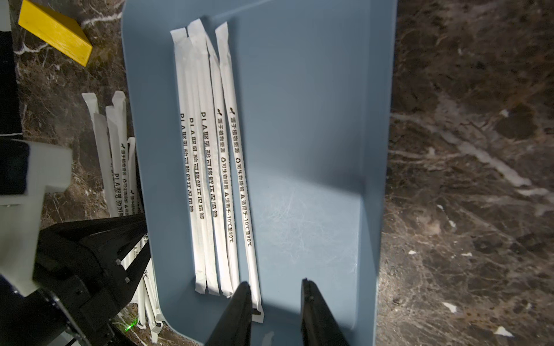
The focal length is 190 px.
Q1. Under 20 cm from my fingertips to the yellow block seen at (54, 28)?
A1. no

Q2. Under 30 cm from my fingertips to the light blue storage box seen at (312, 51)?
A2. yes

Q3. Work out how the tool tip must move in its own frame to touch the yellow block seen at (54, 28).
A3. 24.3 cm left; 13.0 cm up; 19.5 cm forward

